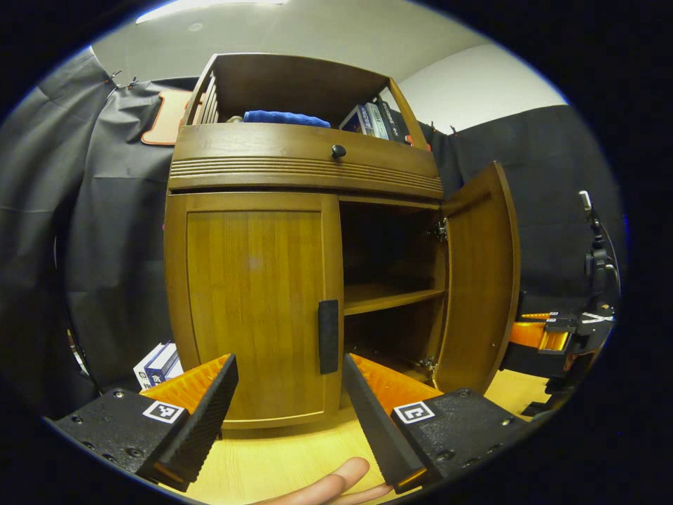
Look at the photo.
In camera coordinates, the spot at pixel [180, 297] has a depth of 25 cm.
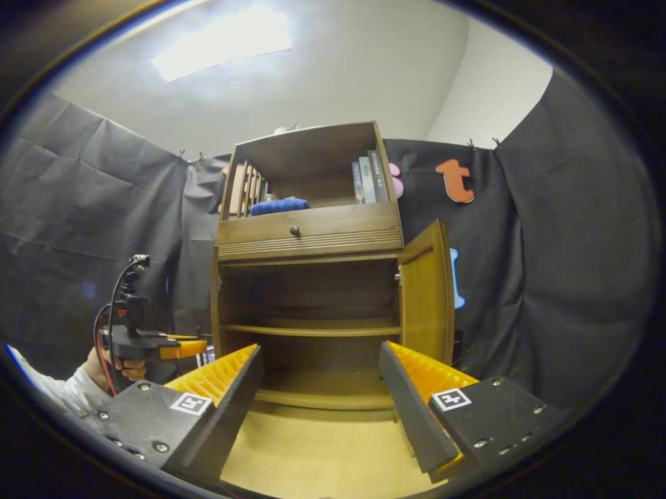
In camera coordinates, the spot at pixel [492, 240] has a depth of 96 cm.
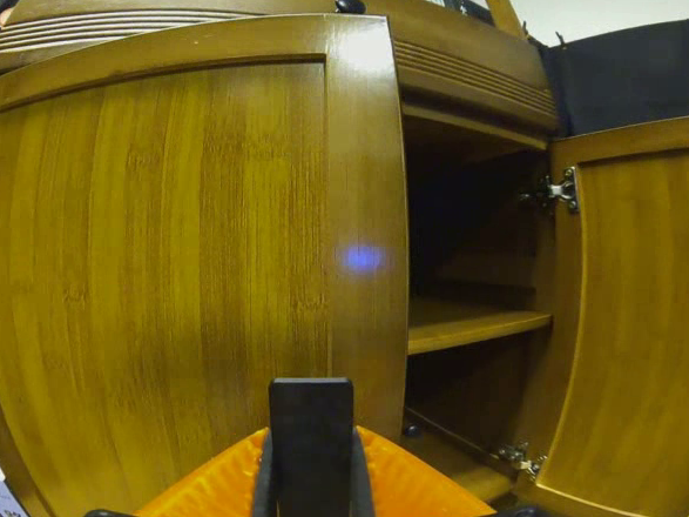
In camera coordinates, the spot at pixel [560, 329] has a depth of 36 cm.
